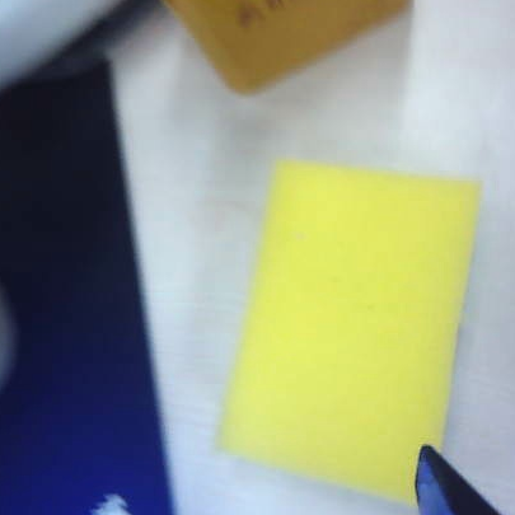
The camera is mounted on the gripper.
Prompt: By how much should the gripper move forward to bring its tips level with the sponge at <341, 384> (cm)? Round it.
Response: 6 centimetres

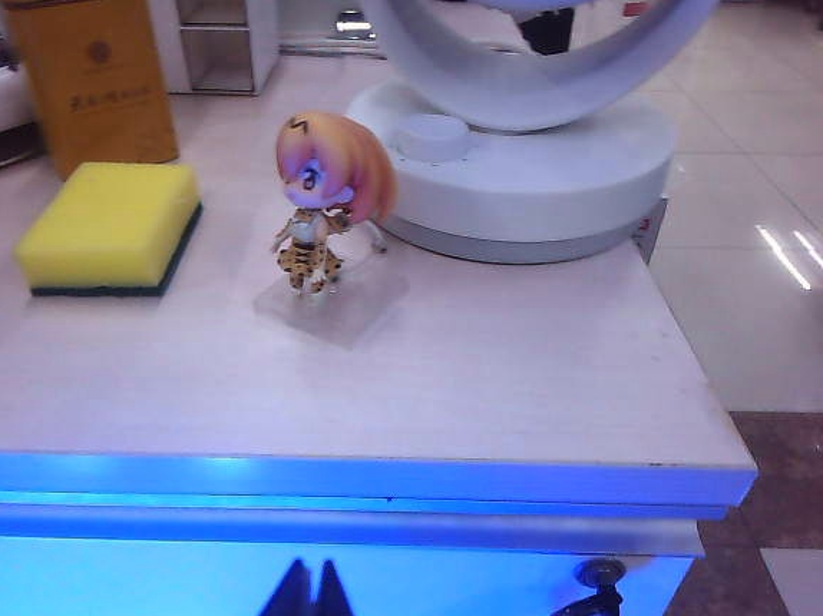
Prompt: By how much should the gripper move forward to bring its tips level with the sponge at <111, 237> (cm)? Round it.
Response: 24 centimetres

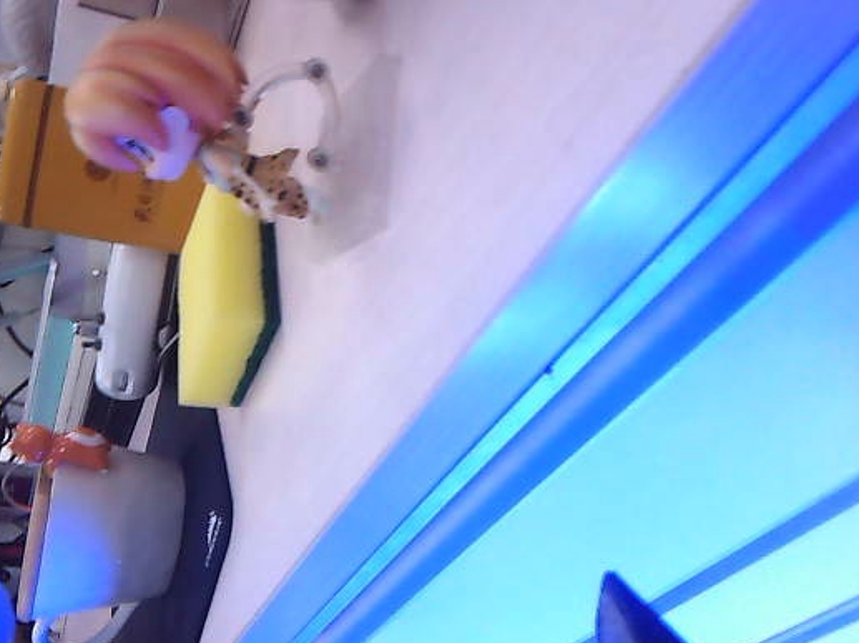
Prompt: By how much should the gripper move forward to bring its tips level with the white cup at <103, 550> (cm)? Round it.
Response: 21 centimetres

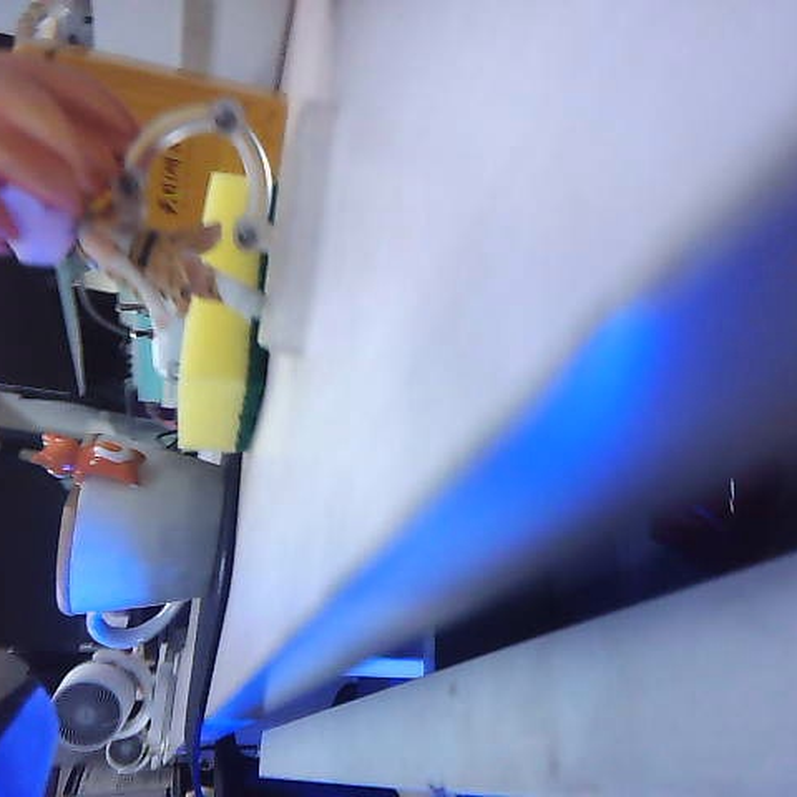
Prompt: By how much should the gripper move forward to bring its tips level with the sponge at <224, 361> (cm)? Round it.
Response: 19 centimetres

